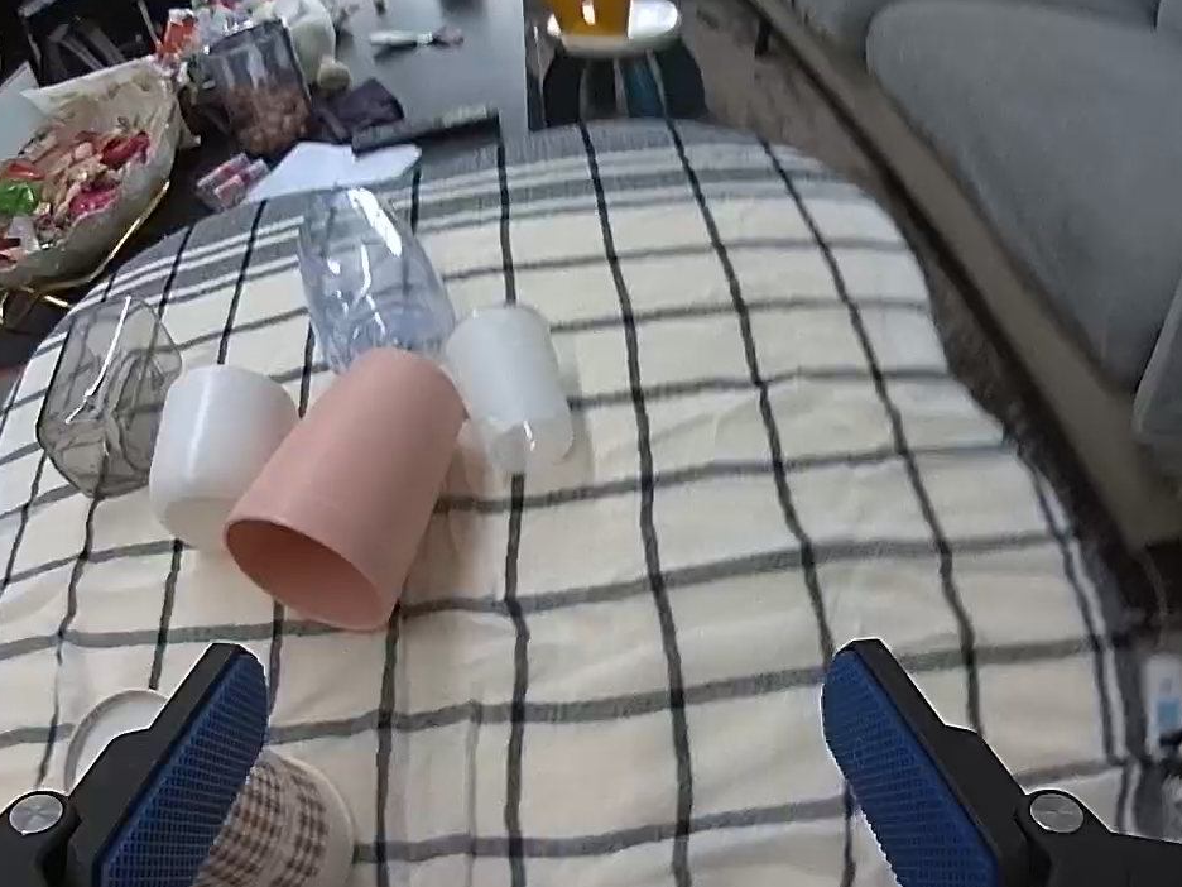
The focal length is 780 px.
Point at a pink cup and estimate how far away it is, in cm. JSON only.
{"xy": [332, 521], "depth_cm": 26.7}
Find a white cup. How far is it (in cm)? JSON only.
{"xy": [227, 418], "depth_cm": 32.0}
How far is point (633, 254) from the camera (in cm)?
43.6
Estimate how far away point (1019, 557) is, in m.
0.28
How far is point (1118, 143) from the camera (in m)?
0.59
